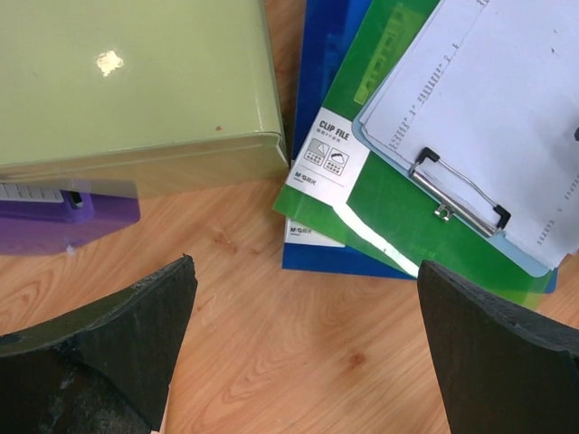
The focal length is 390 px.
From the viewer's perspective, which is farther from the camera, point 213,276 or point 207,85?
point 213,276

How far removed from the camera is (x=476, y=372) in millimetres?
96

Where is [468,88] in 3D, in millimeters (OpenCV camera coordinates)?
(152, -110, 325)

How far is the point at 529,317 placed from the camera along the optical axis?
88 mm

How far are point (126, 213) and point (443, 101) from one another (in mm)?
295

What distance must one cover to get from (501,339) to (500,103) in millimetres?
304

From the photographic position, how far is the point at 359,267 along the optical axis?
334 mm

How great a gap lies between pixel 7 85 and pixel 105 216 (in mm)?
161

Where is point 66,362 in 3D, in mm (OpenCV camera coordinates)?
(-40, 26, 71)

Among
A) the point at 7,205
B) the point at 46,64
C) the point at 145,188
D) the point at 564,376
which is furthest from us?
the point at 145,188

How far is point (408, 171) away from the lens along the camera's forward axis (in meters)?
0.323

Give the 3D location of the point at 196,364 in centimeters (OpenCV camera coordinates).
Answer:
(-8.9, 14.3, 37.9)

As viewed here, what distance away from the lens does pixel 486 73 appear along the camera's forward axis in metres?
0.326

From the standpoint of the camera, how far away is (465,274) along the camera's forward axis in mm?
333

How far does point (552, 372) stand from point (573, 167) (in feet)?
1.111

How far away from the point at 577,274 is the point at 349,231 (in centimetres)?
23.0

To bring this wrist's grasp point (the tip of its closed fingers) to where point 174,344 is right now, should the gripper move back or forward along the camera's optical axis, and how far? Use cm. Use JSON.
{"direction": "back", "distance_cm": 2.1}

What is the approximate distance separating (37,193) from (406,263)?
29.1 centimetres

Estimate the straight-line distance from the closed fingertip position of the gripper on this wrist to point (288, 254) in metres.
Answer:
0.184

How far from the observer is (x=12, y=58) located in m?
0.186

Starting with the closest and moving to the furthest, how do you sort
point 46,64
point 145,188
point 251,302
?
point 46,64
point 145,188
point 251,302

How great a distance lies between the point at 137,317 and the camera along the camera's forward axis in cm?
10.0

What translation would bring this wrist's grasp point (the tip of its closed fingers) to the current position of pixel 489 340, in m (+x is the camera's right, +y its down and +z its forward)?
(0.040, 0.010, -0.060)

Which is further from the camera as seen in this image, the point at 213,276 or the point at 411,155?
the point at 213,276

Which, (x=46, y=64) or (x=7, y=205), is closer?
(x=46, y=64)

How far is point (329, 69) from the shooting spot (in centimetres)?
33.6

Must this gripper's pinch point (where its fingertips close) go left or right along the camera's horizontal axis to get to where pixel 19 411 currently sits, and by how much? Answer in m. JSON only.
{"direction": "left", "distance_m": 0.048}
